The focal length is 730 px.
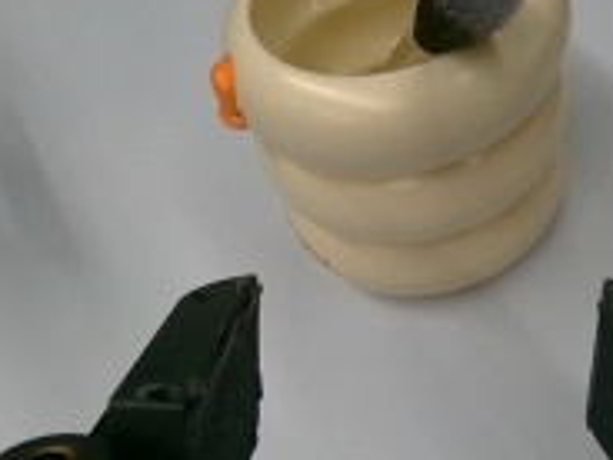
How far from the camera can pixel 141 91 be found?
0.37m

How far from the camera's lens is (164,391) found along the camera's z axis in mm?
74

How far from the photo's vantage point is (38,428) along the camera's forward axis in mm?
272

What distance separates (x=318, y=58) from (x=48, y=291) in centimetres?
15.1

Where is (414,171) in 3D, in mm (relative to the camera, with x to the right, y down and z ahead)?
(30, -16, 196)

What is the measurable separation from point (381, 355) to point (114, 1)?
0.27 metres

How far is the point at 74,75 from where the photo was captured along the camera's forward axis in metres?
0.39

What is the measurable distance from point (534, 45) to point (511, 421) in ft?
0.38

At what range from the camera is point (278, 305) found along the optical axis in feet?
0.90

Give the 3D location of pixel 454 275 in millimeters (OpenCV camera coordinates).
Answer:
(49, 15, 237)

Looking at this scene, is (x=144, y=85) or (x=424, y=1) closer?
(x=424, y=1)

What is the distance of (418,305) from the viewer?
0.26 m

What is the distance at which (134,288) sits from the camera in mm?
298

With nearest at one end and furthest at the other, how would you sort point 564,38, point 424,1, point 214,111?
point 424,1
point 564,38
point 214,111

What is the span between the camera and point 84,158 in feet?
1.15

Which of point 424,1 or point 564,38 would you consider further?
point 564,38

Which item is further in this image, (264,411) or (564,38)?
(264,411)

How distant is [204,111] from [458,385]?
18.3 centimetres

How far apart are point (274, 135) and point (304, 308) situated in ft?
0.28

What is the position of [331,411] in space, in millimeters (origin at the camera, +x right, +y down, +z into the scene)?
(9, 62, 242)

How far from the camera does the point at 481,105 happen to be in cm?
18.5

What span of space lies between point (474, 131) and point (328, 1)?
9.0 centimetres

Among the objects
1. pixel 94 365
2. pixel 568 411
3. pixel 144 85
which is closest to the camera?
pixel 568 411
